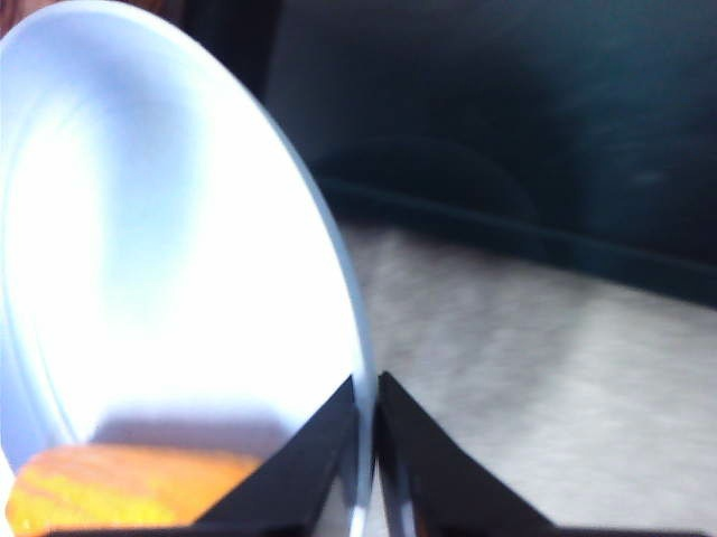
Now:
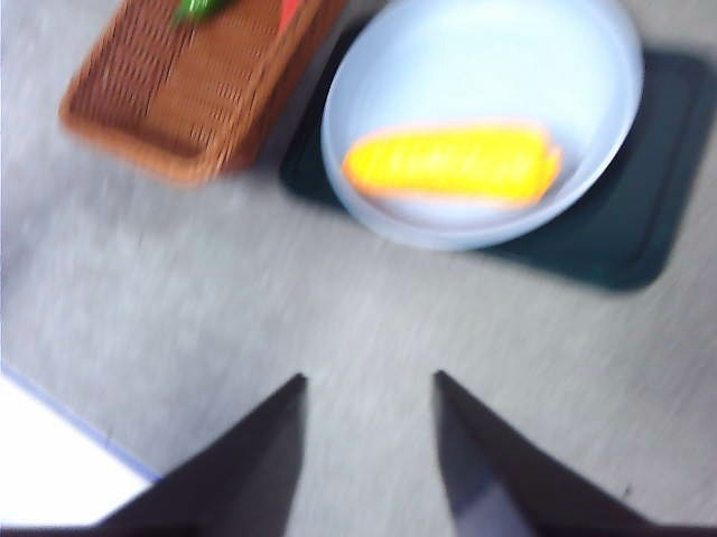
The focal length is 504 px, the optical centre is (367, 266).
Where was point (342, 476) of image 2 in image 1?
out of view
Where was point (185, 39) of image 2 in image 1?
out of view
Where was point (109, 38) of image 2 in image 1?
out of view
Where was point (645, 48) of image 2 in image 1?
out of view
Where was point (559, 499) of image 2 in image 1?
on the gripper
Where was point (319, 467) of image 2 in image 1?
out of view
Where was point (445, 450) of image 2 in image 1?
on the gripper
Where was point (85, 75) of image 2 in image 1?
out of view
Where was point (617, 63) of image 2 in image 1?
out of view
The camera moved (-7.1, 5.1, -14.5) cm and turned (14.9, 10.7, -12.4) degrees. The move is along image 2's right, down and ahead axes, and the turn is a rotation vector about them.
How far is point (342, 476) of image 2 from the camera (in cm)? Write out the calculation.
In image 1: out of view, so can't triangulate
Depth ~ 31.1 cm
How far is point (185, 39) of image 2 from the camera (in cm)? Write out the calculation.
In image 1: out of view, so can't triangulate
Depth ~ 46.5 cm
